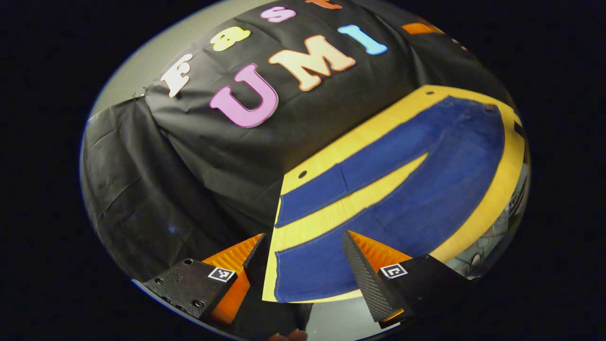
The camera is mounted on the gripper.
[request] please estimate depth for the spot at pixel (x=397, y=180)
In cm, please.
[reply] 33.7 centimeters
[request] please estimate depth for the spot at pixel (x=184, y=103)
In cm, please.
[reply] 53.4 centimeters
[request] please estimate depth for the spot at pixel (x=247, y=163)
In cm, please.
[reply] 70.9 centimeters
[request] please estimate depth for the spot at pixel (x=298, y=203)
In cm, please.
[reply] 57.8 centimeters
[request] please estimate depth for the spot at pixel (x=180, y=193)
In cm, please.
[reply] 65.7 centimeters
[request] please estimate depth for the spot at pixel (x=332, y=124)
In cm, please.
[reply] 64.6 centimeters
